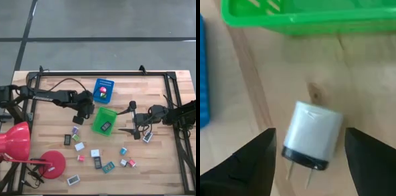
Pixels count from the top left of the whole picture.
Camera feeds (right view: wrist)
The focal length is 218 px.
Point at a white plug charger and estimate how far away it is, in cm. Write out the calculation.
Pixel: (312, 140)
Opposite edges: (286, 138), (333, 153)
Size in pixels = √((333 − 286)² + (153 − 138)²) = 49 px
Real size ≈ 2.7 cm
Depth = focal length × real size ÷ size in pixels = 218 × 2.7 ÷ 49 = 12.0 cm
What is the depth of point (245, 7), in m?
0.110
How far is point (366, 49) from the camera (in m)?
0.138
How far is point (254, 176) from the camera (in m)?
0.065
